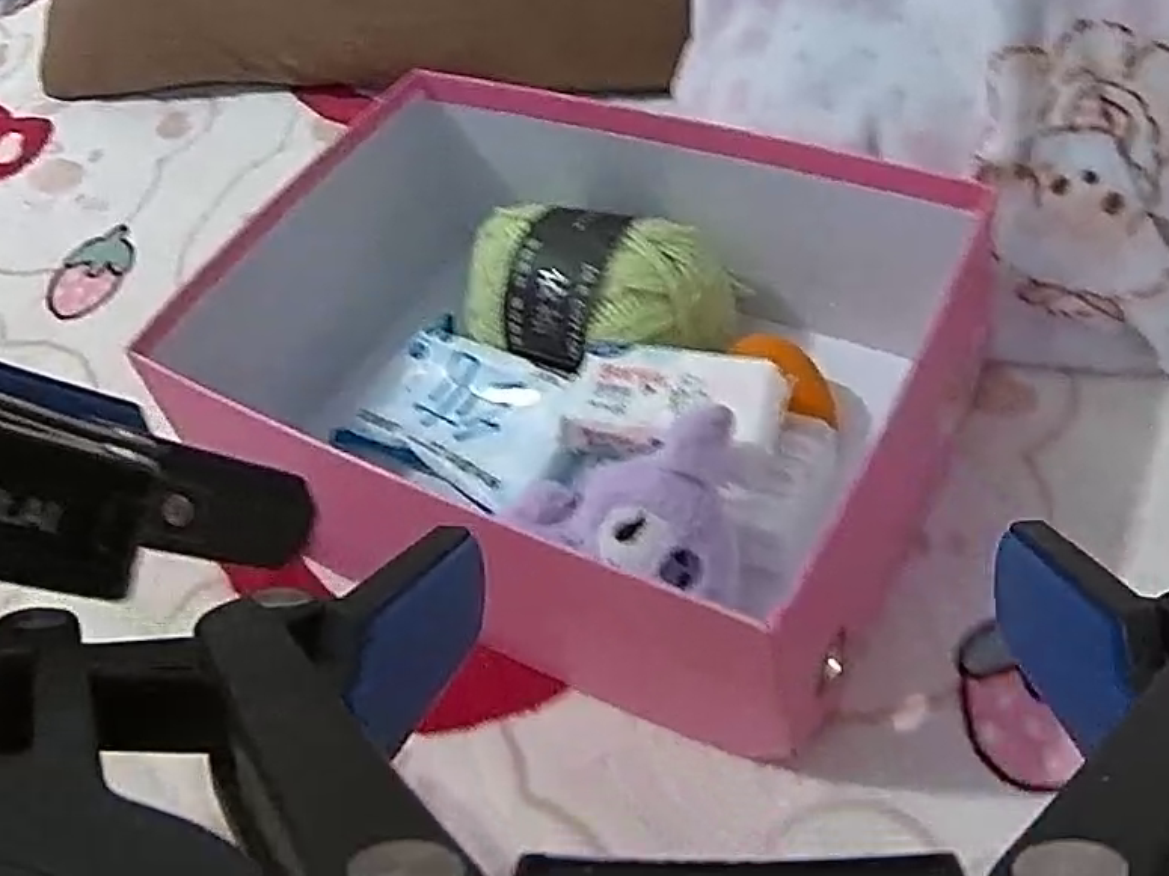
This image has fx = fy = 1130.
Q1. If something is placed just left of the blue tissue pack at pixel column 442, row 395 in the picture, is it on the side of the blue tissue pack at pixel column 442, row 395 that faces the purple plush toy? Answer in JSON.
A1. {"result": "no"}

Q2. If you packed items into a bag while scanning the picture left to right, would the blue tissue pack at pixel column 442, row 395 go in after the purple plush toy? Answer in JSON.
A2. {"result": "no"}

